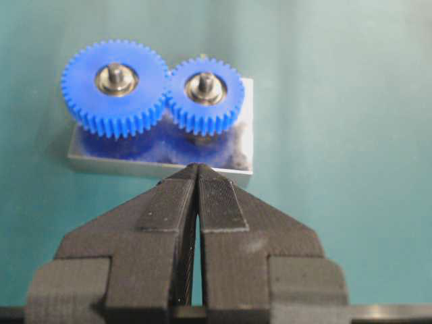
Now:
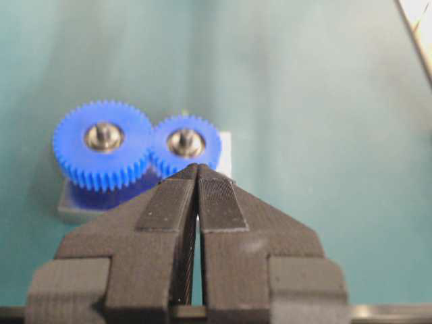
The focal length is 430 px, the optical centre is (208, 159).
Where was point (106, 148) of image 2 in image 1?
[119, 91]
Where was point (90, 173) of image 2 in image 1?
[101, 119]
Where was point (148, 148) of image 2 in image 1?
[165, 93]
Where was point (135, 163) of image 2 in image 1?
[150, 109]
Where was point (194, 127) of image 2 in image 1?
[214, 72]
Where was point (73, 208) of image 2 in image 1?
[83, 154]
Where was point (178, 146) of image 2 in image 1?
[197, 92]
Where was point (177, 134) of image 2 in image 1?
[196, 79]
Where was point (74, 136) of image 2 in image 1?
[84, 78]
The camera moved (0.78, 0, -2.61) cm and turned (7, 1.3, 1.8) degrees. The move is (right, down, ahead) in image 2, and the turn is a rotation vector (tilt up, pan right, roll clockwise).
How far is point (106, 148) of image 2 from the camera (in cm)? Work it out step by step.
In image 1: (119, 91)
Lens distortion: small
Corrected for the turn = (119, 91) rotated by (-7, -1.3, -1.8) degrees = (109, 147)
Disparity in x = 109 − 106 = 3 px, too small to triangulate
Depth by eye ≈ 34.7 cm
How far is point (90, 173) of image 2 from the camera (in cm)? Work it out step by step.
In image 1: (101, 119)
Lens distortion: small
Corrected for the turn = (101, 119) rotated by (-7, -1.3, -1.8) degrees = (91, 175)
Disparity in y = 175 − 173 = 2 px, too small to triangulate
Depth by eye ≈ 33.2 cm
